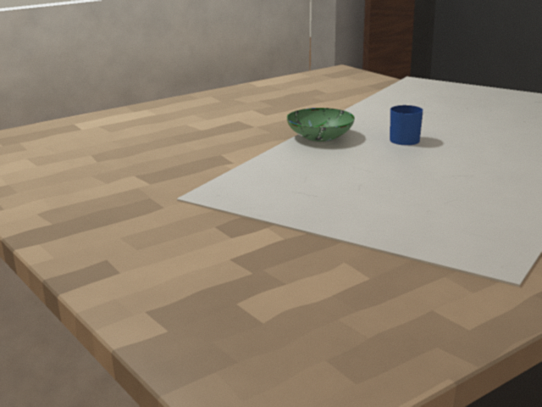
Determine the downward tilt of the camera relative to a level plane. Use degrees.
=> 23 deg
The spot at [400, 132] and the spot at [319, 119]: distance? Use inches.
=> 5.0 inches
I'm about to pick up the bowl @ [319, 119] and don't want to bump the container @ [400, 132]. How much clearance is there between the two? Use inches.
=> 1.8 inches
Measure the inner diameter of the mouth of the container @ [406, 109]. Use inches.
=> 1.6 inches
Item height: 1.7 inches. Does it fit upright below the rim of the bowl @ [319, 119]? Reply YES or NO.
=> NO
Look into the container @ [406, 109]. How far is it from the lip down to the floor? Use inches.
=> 1.6 inches
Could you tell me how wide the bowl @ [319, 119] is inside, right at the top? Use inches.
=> 3.5 inches
